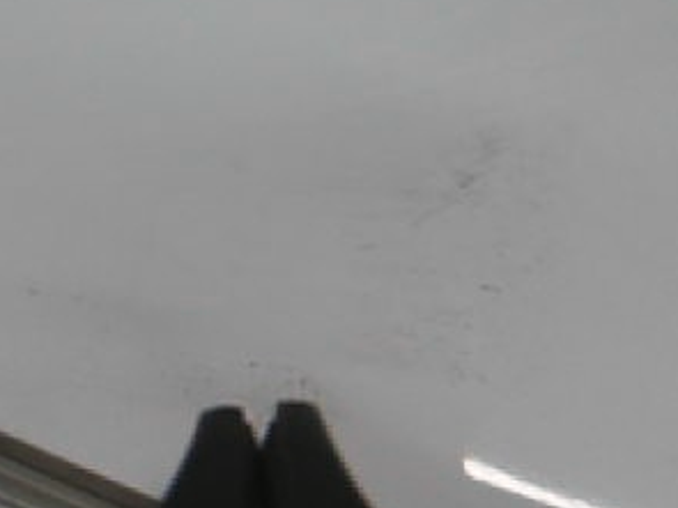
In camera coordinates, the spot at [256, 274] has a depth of 16.0 centimeters.
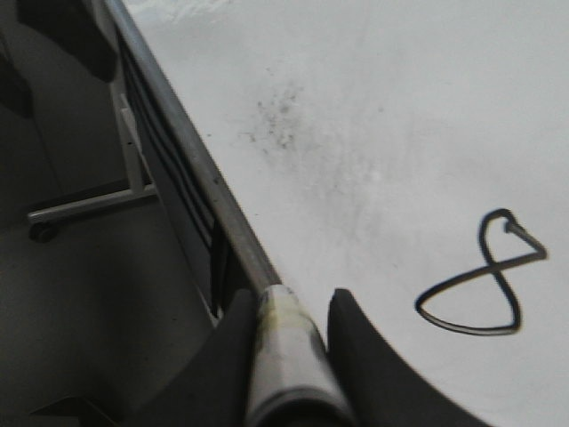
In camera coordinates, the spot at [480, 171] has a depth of 23.1 centimeters.
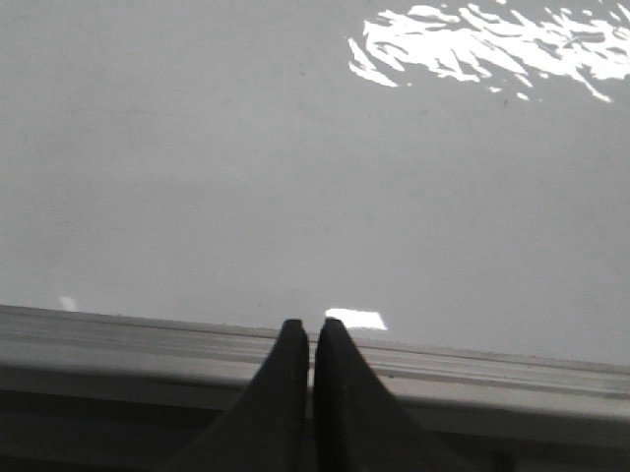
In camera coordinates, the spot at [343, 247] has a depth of 18.2 centimeters.
